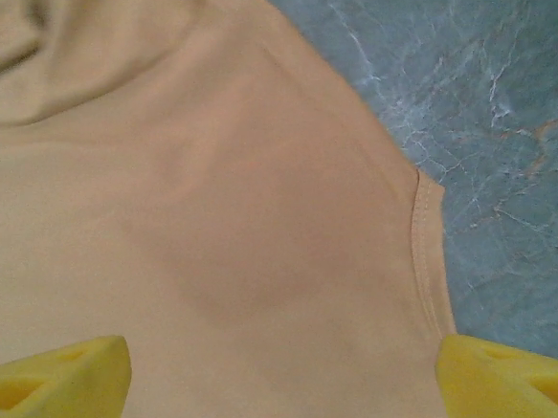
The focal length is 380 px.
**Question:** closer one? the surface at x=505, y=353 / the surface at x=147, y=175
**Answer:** Closer: the surface at x=505, y=353

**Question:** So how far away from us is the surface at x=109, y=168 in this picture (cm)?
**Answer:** I'd estimate 17.9 centimetres.

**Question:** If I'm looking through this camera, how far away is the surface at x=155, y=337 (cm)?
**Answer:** Depth: 18.2 centimetres.

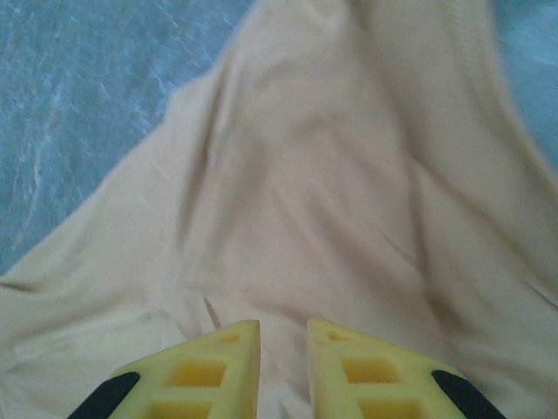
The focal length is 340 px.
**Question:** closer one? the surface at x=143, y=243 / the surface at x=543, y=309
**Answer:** Closer: the surface at x=543, y=309

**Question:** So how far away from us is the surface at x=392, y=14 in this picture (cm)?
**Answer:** I'd estimate 14.4 centimetres.

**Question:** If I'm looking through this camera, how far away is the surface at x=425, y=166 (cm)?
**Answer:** Depth: 14.4 centimetres.

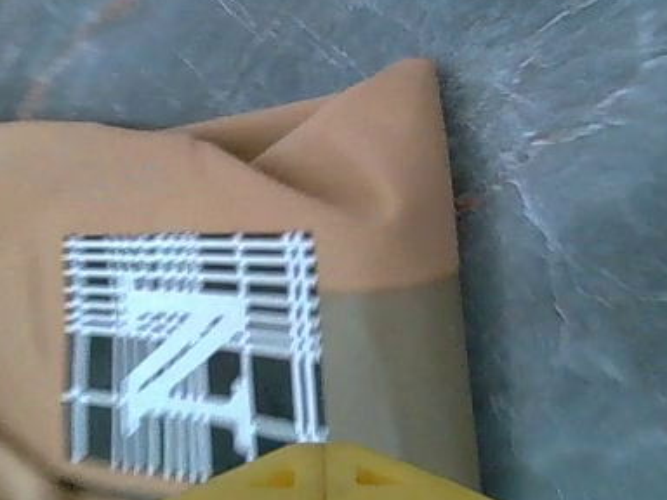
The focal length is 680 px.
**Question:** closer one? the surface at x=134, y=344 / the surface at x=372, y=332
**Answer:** Closer: the surface at x=372, y=332

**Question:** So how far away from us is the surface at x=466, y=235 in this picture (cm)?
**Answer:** I'd estimate 14.6 centimetres.

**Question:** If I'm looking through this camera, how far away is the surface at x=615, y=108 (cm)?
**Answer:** Depth: 12.7 centimetres.

